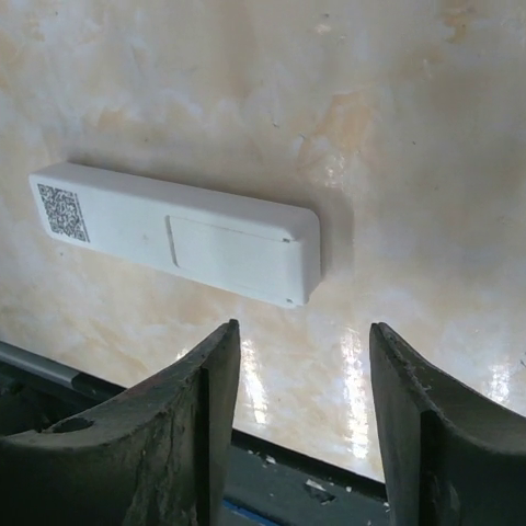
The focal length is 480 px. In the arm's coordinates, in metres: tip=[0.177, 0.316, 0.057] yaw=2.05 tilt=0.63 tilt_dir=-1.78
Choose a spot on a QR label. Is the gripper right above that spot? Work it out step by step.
QR label: pixel (59, 199)
Spot straight below the gripper: (362, 272)
Gap right in the picture: about -0.145 m
Gap up in the picture: about 0.010 m
Picture right, in the arm's axes = (cos(yaw), sin(yaw)) = (cos(2.05), sin(2.05)) = (-0.461, 0.887)
Picture up, in the arm's axes = (-sin(yaw), cos(yaw)) = (-0.887, -0.461)
Move = gap right * picture right + gap up * picture up = -0.145 * (-0.461, 0.887) + 0.010 * (-0.887, -0.461) = (0.058, -0.133) m
Goal = tip + move = (0.177, 0.316) + (0.058, -0.133) = (0.235, 0.183) m
Distance to move = sqrt(0.058^2 + (-0.133)^2) = 0.145 m
Lined up (within 0.02 m)? 0.145 >= 0.02, so no
